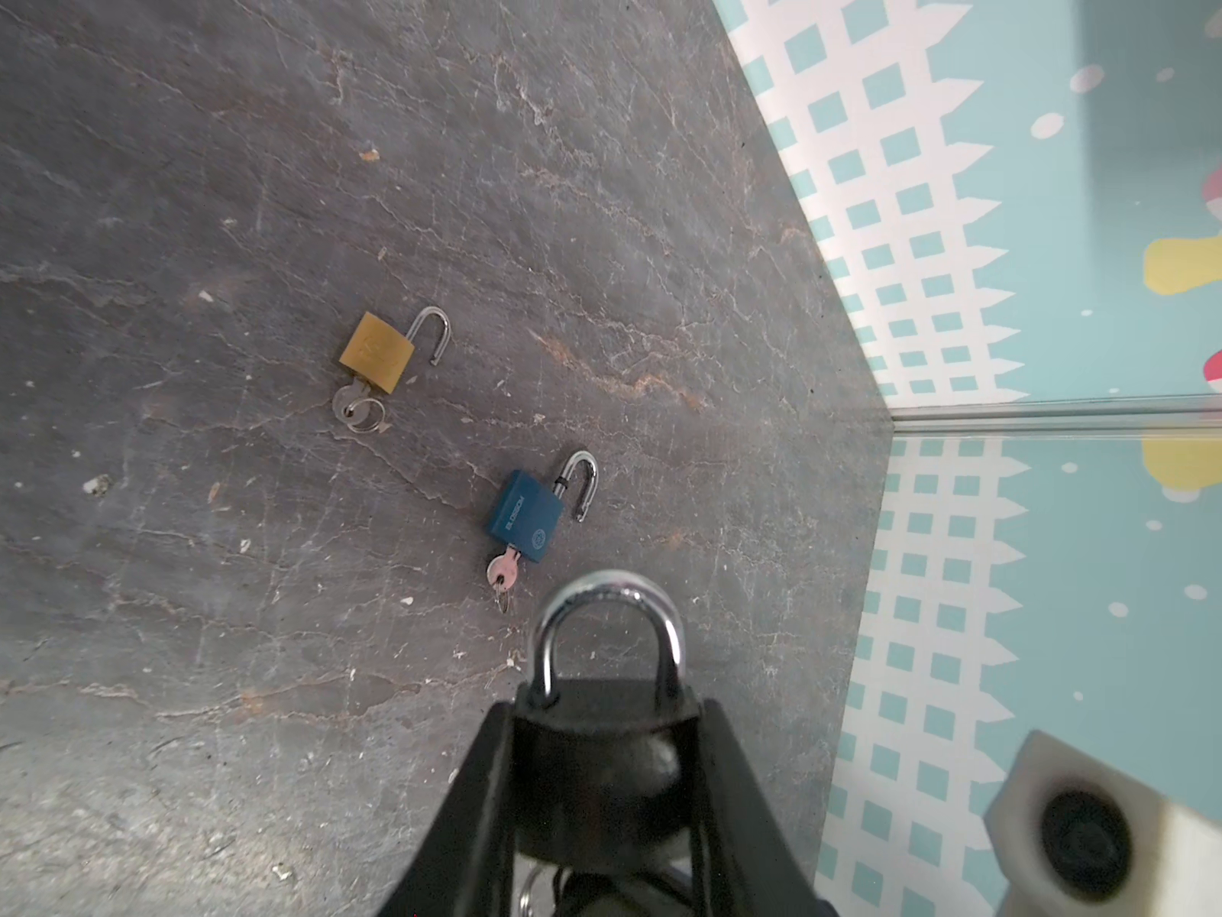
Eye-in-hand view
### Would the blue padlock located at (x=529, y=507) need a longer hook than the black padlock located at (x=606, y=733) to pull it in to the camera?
yes

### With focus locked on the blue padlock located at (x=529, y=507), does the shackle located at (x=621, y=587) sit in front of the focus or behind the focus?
in front of the focus

